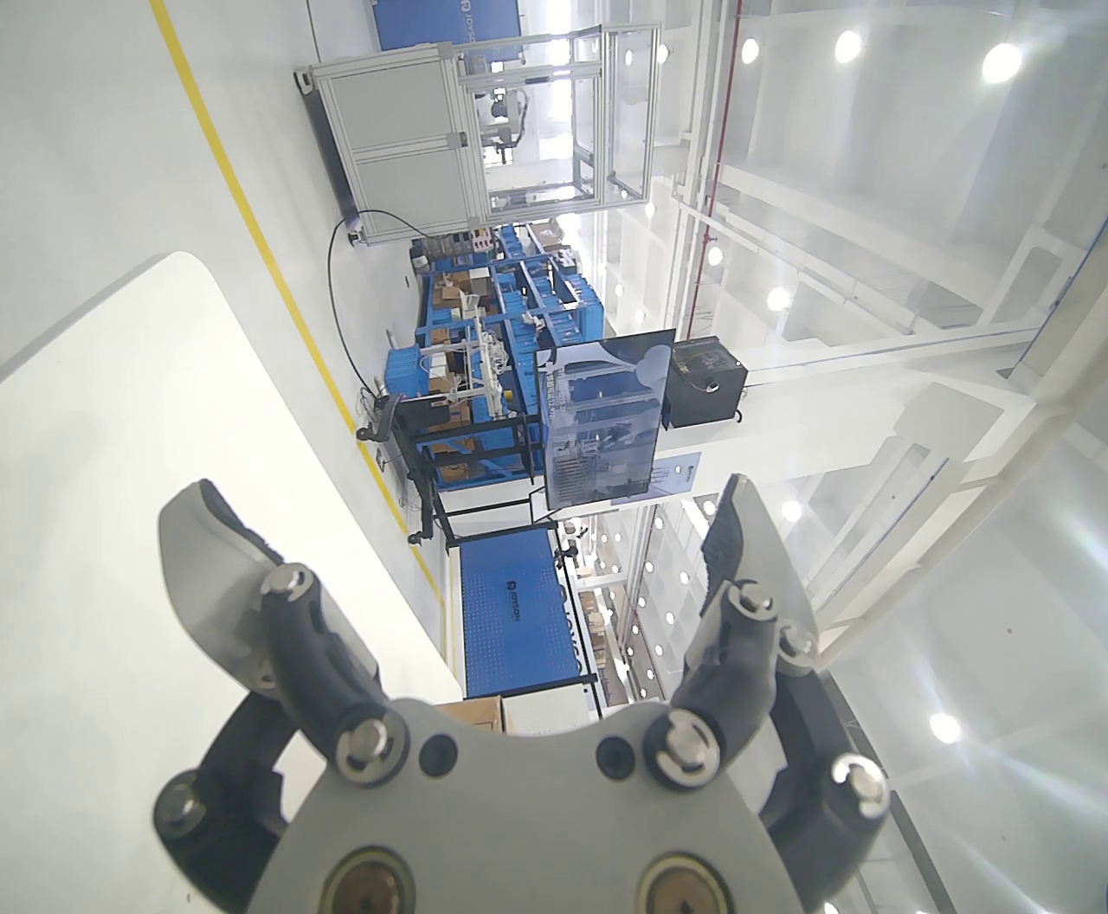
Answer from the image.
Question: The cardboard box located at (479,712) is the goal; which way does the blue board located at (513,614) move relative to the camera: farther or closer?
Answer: closer

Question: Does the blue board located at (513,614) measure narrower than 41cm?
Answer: No

